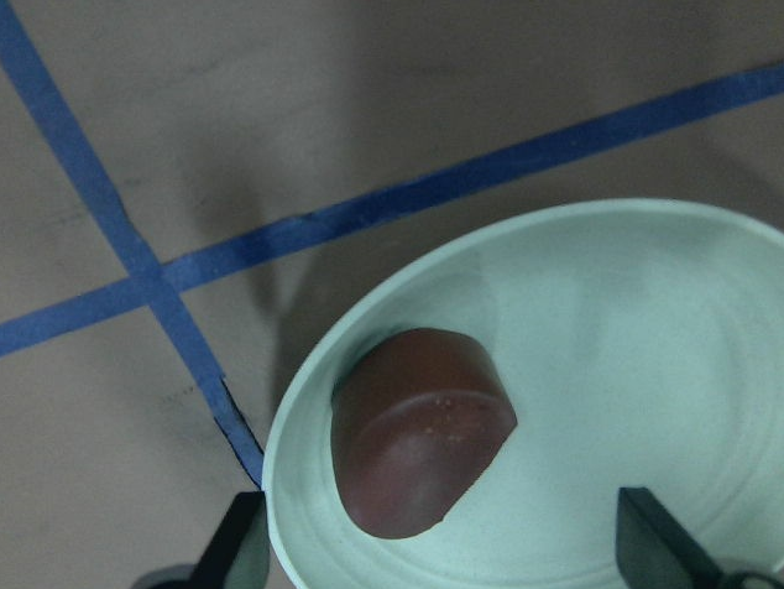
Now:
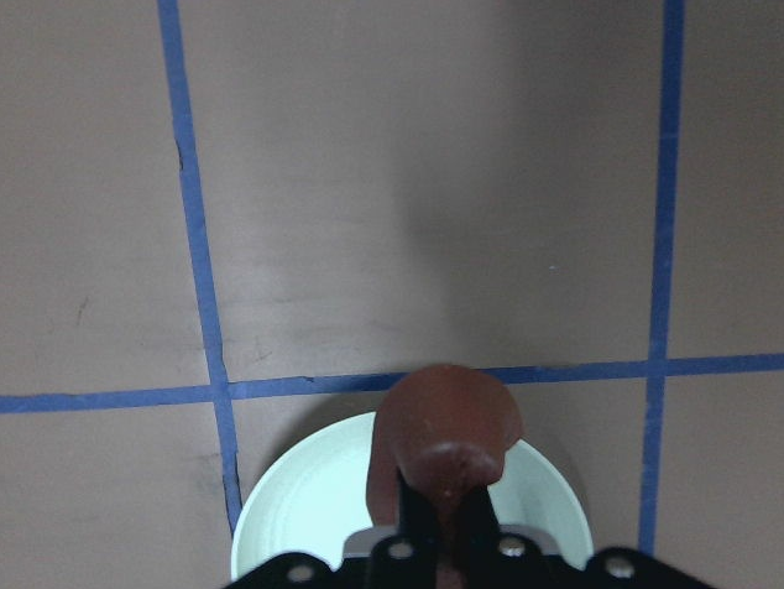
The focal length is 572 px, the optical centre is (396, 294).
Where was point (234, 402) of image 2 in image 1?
[185, 296]
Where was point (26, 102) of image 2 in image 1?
out of view
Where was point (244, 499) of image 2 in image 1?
[262, 441]
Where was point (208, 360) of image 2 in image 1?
[106, 233]
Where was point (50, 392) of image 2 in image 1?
out of view
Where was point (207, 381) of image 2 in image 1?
[121, 272]
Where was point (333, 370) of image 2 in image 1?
[345, 187]
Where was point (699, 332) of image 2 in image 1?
out of view
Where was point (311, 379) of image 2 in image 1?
[309, 216]
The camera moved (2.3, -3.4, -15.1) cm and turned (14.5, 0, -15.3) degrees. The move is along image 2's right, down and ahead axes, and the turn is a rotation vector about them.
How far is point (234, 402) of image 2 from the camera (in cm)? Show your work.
Match in image 1: (185, 296)
Lens distortion: small
Without the rotation = (185, 296) rotated by (-14.5, 0, 15.3) degrees = (168, 384)
Parallax in x = 168 - 234 = -66 px
Pixels from centre = 168 - 396 = -228 px
Depth = (focal length · move right - pixels from centre · move ahead) / parallax = (572 · 2.3 - (-228) · (-15.1)) / (-66) = (1315.6 - 3442.8) / (-66) = -2127.2 / (-66) = 32.2 cm
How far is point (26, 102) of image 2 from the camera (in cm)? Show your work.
Match in image 1: out of view, so can't triangulate
Estimated depth ≈ 28.5 cm
